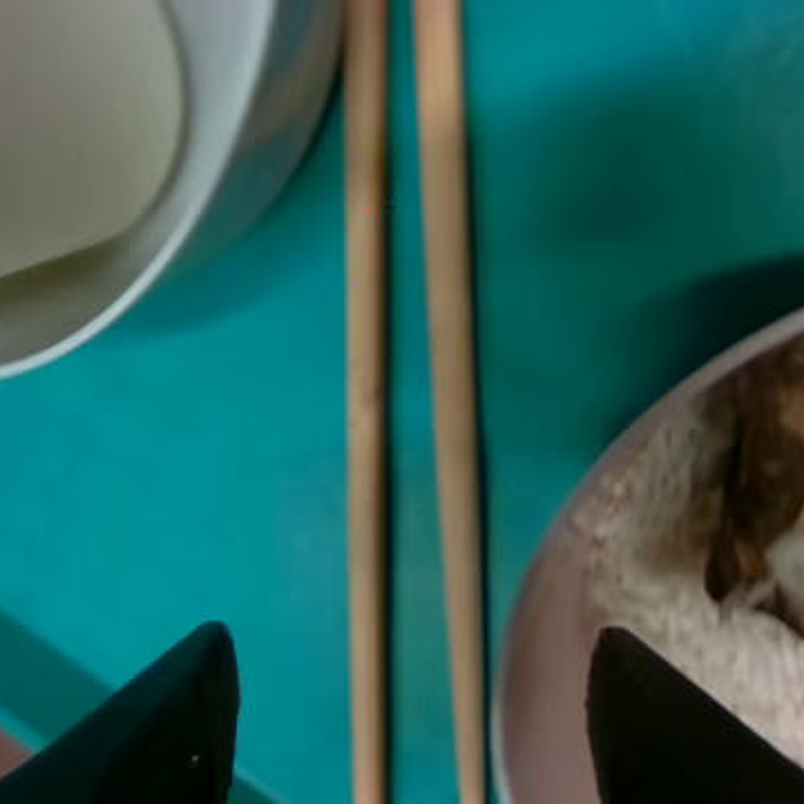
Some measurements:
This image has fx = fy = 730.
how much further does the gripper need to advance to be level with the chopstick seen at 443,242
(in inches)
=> The chopstick seen at 443,242: 2.0 inches.
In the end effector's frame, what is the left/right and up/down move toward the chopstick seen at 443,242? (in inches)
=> That's 0.2 inches right and 1.7 inches up.
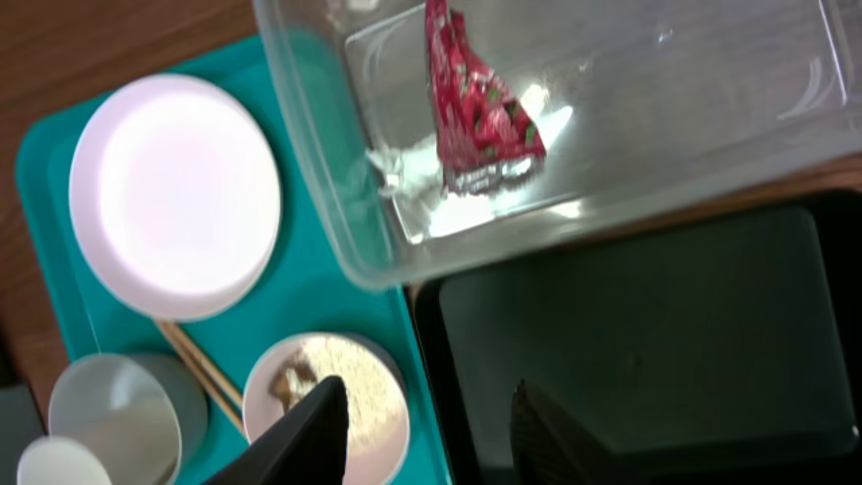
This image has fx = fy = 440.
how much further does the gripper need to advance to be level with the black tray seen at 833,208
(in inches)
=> The black tray seen at 833,208: 6.9 inches.
